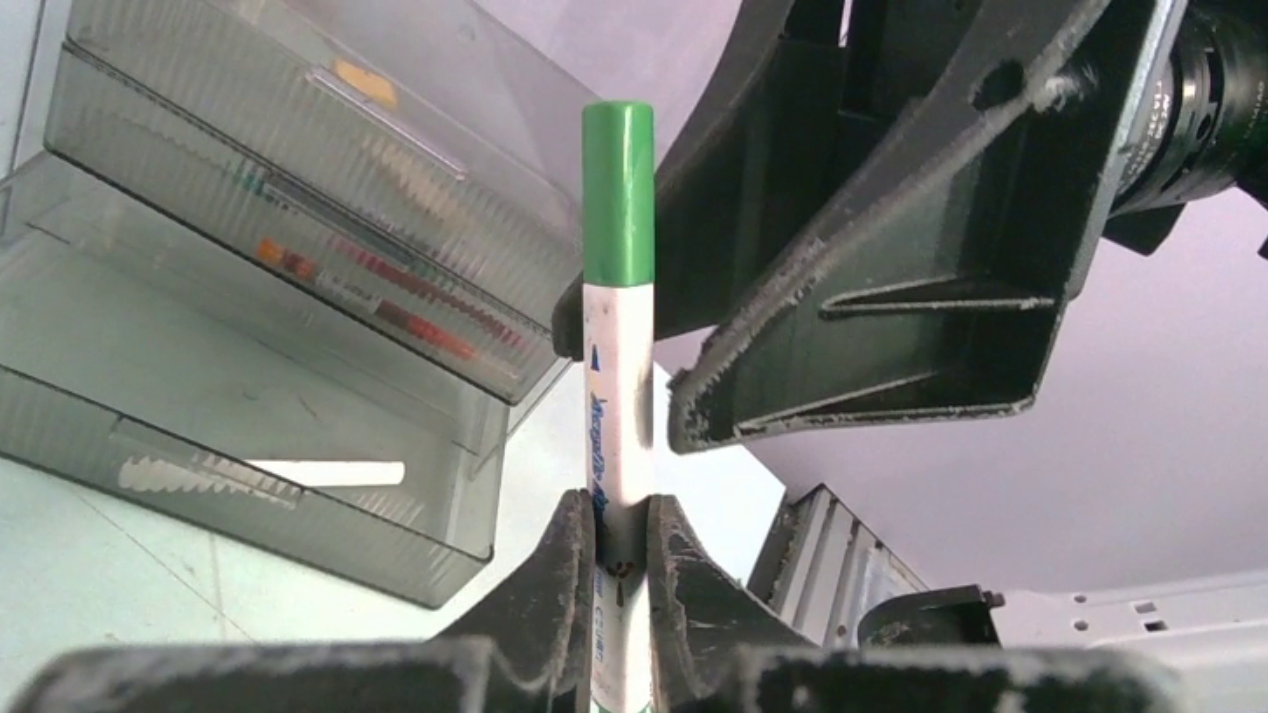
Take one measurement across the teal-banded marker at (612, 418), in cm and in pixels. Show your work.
Physical span ≈ 1.2 cm
Edge pixels: (585, 418), (652, 418)
Span in the image = 652 − 585 = 67 px
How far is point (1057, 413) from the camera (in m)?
0.620
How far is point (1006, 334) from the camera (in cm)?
15.4
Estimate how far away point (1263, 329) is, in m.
0.548
